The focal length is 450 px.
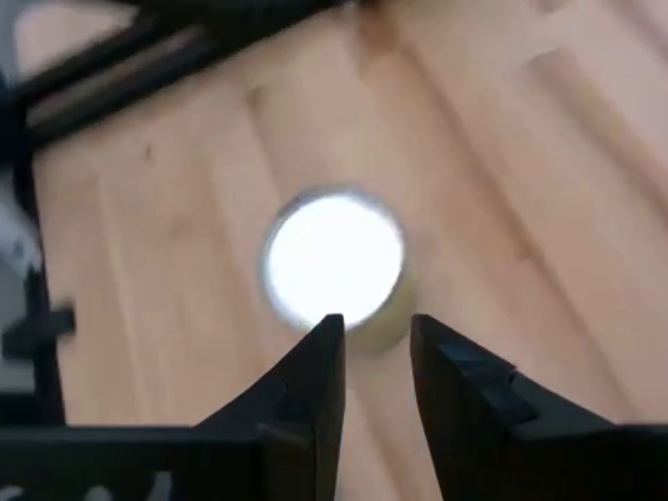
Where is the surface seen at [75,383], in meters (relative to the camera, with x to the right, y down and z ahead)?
(-0.183, 0.094, 0.319)

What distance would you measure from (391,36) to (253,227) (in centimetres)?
18.7

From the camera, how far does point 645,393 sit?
238 mm

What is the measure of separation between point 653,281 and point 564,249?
51 millimetres

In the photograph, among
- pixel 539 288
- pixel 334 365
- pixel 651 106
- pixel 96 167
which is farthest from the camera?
pixel 96 167

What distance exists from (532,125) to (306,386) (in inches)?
11.57

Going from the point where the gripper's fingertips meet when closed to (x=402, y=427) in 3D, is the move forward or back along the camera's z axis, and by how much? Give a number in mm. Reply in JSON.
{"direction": "forward", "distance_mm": 151}

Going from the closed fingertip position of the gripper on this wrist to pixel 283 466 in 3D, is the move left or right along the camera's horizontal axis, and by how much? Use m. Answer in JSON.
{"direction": "left", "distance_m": 0.017}

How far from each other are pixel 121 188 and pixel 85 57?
0.135 meters

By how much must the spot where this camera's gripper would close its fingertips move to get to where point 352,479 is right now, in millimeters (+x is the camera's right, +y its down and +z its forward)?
(-2, 112, 149)

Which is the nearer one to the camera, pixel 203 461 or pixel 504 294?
pixel 203 461

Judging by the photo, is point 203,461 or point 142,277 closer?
point 203,461

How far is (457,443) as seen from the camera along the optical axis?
0.077 meters

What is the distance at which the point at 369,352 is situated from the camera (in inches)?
10.95

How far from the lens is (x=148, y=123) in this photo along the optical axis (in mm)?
388

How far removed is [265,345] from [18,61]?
0.401 metres

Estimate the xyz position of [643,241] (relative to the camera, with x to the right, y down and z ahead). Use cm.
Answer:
(18.5, -0.5, 26.4)

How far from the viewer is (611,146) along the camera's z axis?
0.287 meters

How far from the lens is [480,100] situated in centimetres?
32.0

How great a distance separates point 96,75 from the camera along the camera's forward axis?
41.3cm

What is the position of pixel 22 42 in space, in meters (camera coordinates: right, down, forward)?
(-0.317, -0.212, 0.462)

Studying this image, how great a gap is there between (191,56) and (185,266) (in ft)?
0.604

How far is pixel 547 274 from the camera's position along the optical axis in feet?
0.887

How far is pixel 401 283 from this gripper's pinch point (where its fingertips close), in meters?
0.096

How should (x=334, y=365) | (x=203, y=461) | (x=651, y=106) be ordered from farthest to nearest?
(x=651, y=106) → (x=334, y=365) → (x=203, y=461)

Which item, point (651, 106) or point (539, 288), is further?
point (651, 106)

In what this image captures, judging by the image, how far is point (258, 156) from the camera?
13.72 inches
